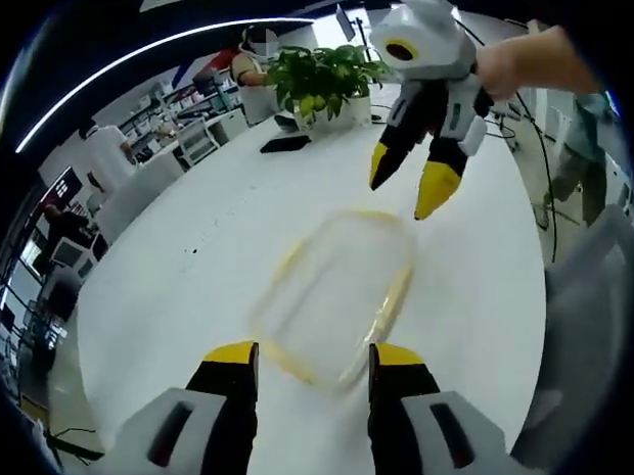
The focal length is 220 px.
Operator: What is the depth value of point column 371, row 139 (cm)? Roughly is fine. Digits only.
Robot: 55
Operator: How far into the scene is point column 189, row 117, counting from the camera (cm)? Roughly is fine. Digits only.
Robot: 362
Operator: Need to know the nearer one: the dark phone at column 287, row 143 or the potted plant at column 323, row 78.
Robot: potted plant
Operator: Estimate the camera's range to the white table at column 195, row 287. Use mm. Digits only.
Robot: 315
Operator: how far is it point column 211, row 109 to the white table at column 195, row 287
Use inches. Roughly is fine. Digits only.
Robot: 191
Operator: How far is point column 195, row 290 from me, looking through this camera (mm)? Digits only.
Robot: 310
